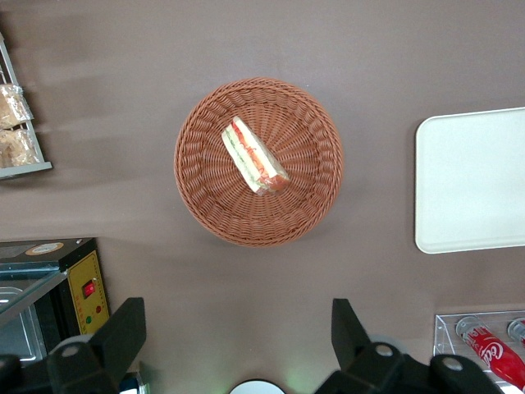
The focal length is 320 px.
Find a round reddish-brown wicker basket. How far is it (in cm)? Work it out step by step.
Pixel: (206, 197)
Opposite edges: (174, 162), (342, 162)
Apparent size = 342 - 174 = 168 px
True size ≈ 29.0 cm
Distance = focal length * true size / apparent size = 320 * 29.0 / 168 = 55.2 cm
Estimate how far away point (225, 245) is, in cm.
64.4
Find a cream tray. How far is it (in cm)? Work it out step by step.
Pixel: (471, 181)
Opposite edges: (469, 113), (469, 249)
Apparent size = 249 - 113 = 136 px
True size ≈ 26.3 cm
Distance = focal length * true size / apparent size = 320 * 26.3 / 136 = 61.9 cm
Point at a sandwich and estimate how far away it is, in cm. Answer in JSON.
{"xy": [255, 157], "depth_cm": 49.6}
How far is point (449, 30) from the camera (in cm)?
54.3
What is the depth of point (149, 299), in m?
0.68
